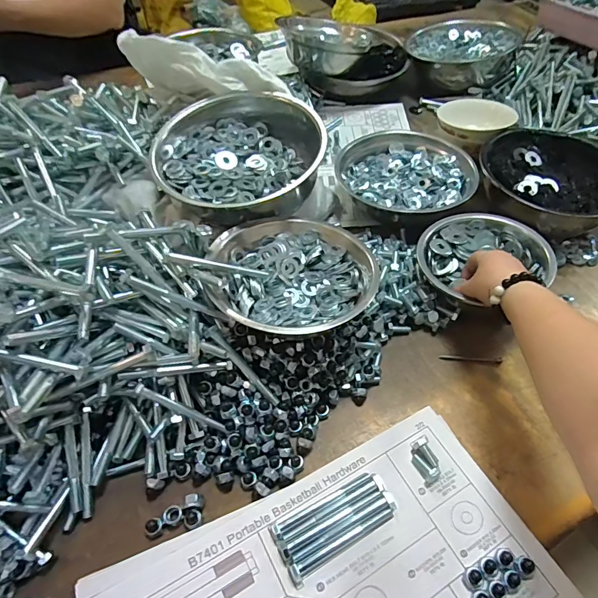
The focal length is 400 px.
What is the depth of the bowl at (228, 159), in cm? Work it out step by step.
Edge pixels: (148, 157), (324, 157)
Actual size: about 23.7 cm
Apparent size = 324 - 148 = 176 px
Depth = focal length * actual size / apparent size = 400 * 23.7 / 176 = 53.9 cm
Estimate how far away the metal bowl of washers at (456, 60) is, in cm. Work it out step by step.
Edge pixels: (414, 68), (522, 35)
Actual size: about 25.3 cm
Apparent size = sqrt((522 - 414)^2 + (68 - 35)^2) = 113 px
Depth = focal length * actual size / apparent size = 400 * 25.3 / 113 = 89.6 cm
